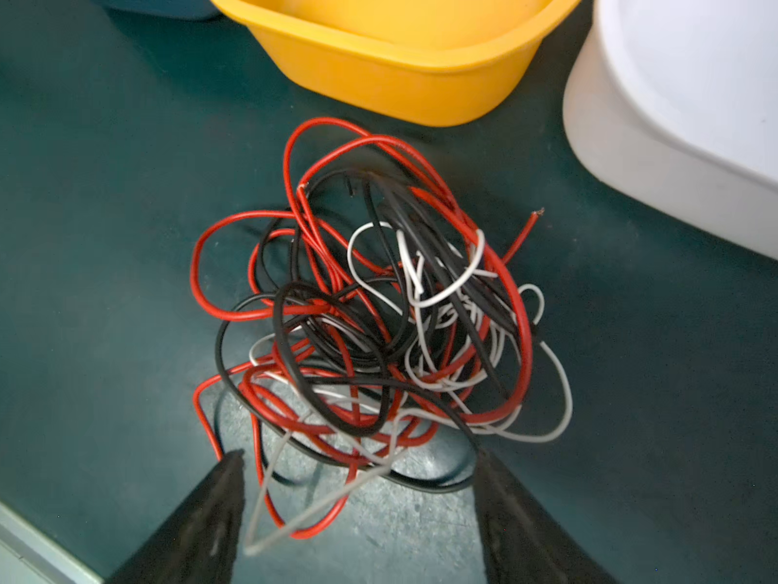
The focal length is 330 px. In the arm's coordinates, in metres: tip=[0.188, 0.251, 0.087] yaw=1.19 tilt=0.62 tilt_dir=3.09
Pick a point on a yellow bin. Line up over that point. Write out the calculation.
Yellow bin: pixel (425, 62)
Where the gripper would land: (373, 432)
Gap right in the picture ≈ 0.023 m
Gap up in the picture ≈ 0.126 m
Picture right, in the arm's axes = (cos(yaw), sin(yaw)) = (cos(1.19), sin(1.19)) = (0.372, 0.928)
Picture up, in the arm's axes = (-sin(yaw), cos(yaw)) = (-0.928, 0.372)
Move = gap right · picture right + gap up · picture up = 0.023 · (0.372, 0.928) + 0.126 · (-0.928, 0.372) = (-0.108, 0.068) m
Goal = tip + move = (0.188, 0.251) + (-0.108, 0.068) = (0.080, 0.319) m
Length of the move = √((-0.108)² + 0.068²) = 0.128 m
Lined up to begin with (within 0.02 m)? 0.128 ≥ 0.02, so no
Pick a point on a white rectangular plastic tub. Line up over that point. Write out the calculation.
White rectangular plastic tub: pixel (688, 94)
Where the gripper would land: (373, 432)
Gap right in the picture ≈ 0.143 m
Gap up in the picture ≈ 0.141 m
Picture right, in the arm's axes = (cos(yaw), sin(yaw)) = (cos(1.19), sin(1.19)) = (0.372, 0.928)
Picture up, in the arm's axes = (-sin(yaw), cos(yaw)) = (-0.928, 0.372)
Move = gap right · picture right + gap up · picture up = 0.143 · (0.372, 0.928) + 0.141 · (-0.928, 0.372) = (-0.078, 0.185) m
Goal = tip + move = (0.188, 0.251) + (-0.078, 0.185) = (0.110, 0.436) m
Length of the move = √((-0.078)² + 0.185²) = 0.201 m
Lined up to begin with (within 0.02 m)? 0.201 ≥ 0.02, so no
